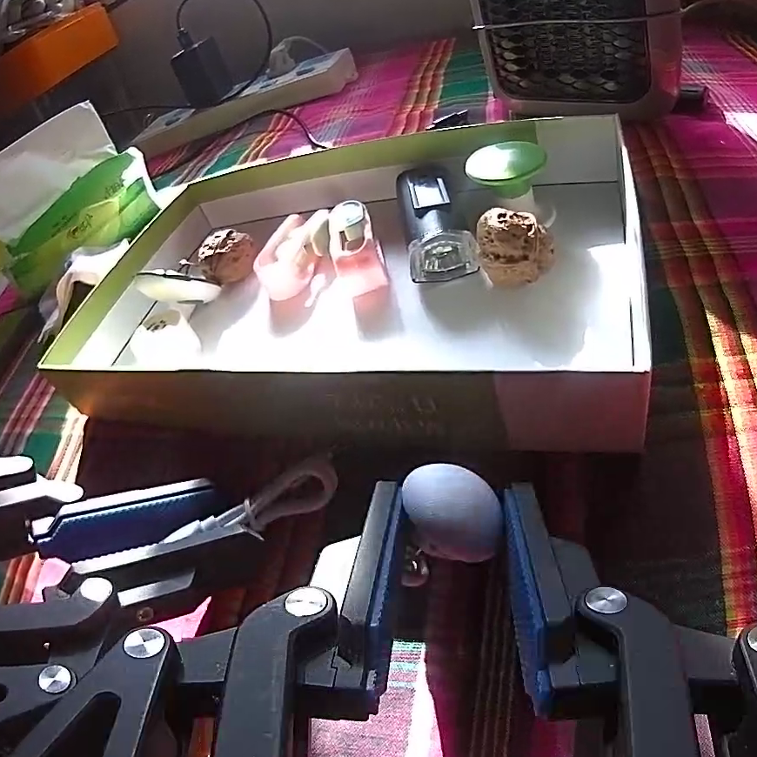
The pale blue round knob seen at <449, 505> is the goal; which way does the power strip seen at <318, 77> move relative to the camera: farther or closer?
Closer.

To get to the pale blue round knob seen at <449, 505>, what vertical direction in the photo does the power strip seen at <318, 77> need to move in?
Down.

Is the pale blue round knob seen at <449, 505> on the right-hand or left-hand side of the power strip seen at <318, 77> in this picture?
Right.

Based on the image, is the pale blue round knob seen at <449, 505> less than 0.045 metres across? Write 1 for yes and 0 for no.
1

